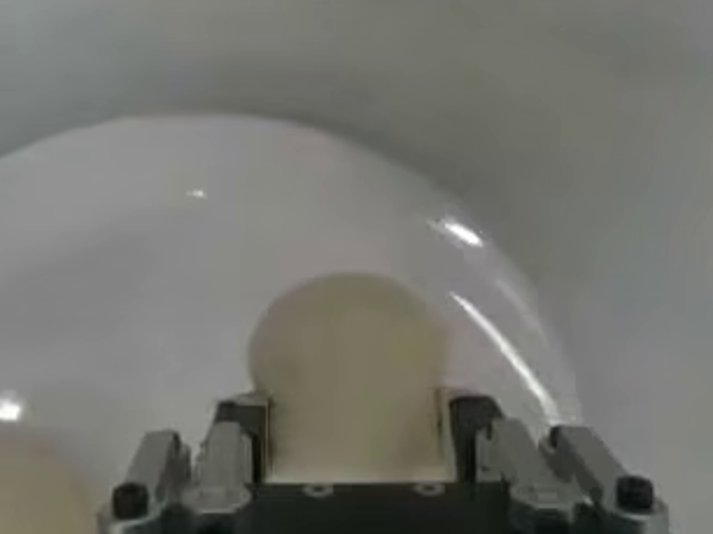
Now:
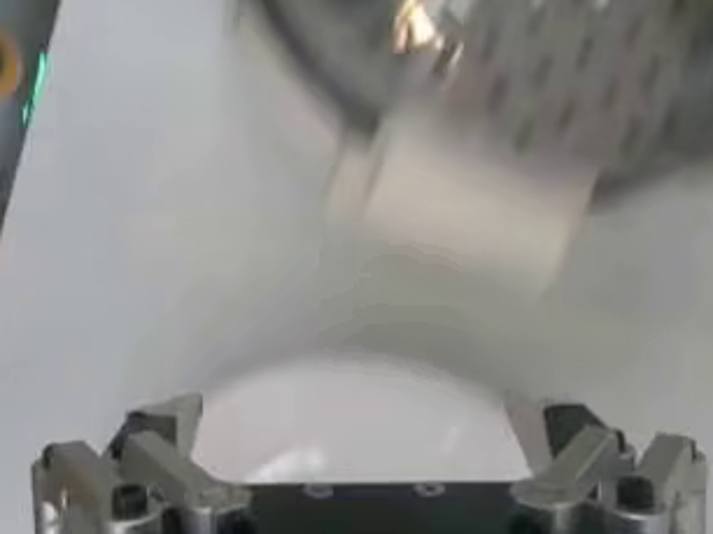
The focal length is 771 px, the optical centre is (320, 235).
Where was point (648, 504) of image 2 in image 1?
on the gripper
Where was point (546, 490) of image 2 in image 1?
on the gripper
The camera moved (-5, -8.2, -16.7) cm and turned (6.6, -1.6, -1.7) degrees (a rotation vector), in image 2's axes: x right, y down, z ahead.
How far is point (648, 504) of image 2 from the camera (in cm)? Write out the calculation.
Same point in image 1: it moves with the camera, so can't triangulate
Depth ≈ 15.0 cm
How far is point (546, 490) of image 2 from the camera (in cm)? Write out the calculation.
Same point in image 1: it moves with the camera, so can't triangulate
Depth ≈ 15.8 cm
